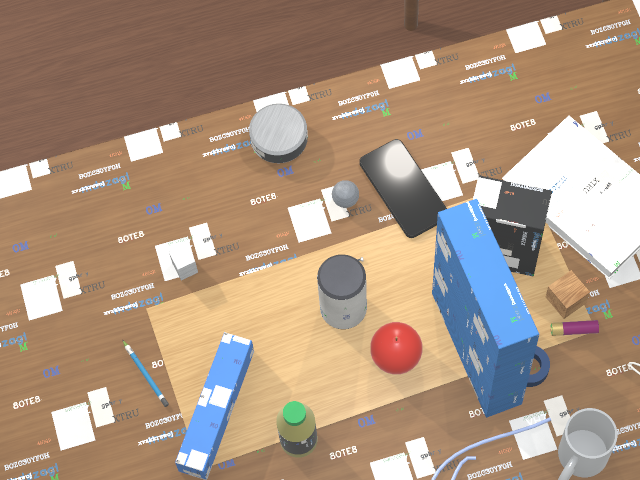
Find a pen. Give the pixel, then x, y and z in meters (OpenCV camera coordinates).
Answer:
[146, 374], at (-0.241, 0.187, 2.295)

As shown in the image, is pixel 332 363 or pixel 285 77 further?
pixel 285 77

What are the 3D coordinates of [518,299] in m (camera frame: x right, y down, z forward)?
(0.244, 0.073, 2.027)

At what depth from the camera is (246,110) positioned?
2464mm

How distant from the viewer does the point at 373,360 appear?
2.264 metres

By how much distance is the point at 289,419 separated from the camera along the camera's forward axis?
7.016 feet

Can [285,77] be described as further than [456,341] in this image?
Yes

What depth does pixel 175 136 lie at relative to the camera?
2.451 meters

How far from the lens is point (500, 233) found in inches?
87.89

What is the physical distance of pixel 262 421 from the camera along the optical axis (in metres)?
2.268

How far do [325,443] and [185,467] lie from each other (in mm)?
195

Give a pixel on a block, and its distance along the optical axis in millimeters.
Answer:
(567,294), 2282 millimeters

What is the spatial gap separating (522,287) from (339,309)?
0.908ft

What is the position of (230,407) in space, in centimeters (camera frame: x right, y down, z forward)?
(-12.2, 22.9, 225.4)

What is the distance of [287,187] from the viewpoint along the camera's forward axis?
241.1 cm

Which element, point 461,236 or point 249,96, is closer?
point 461,236

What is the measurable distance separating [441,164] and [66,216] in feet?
1.815

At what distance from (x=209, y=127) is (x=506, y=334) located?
65.7 cm

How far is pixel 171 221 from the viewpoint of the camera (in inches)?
94.31
